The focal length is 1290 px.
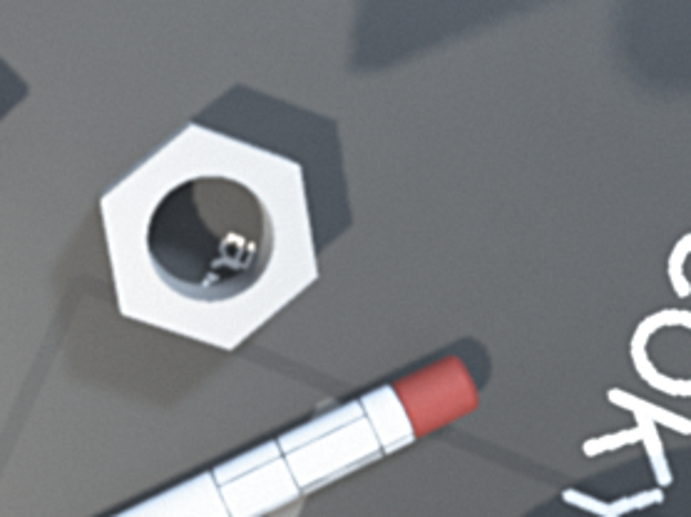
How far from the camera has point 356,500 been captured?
0.237 meters

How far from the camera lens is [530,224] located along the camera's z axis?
0.235 m

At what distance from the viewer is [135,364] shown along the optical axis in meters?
0.227

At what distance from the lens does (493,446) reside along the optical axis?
0.240 metres

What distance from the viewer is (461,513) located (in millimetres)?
241

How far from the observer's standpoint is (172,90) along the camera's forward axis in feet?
0.725

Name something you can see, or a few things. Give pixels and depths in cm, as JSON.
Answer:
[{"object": "nut", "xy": [237, 294], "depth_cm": 21.2}]

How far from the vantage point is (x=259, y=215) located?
227 mm
